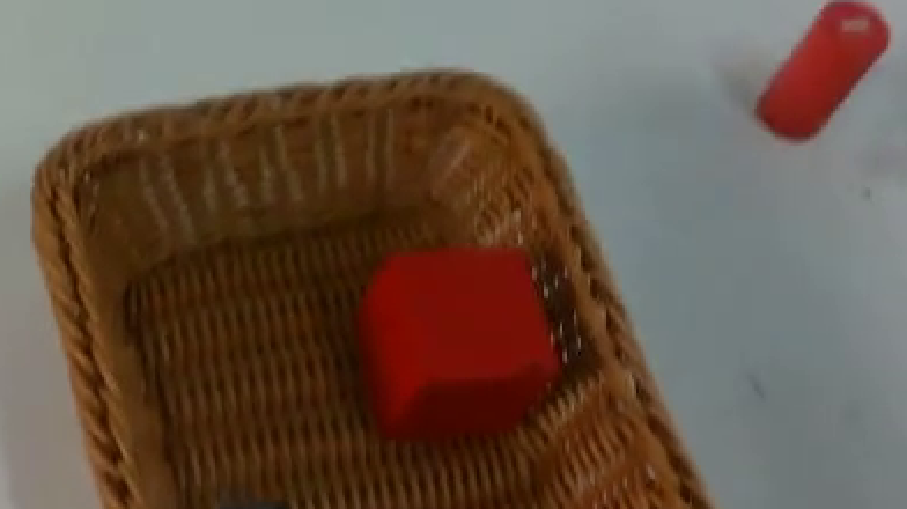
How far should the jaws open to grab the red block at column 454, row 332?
2.5 inches

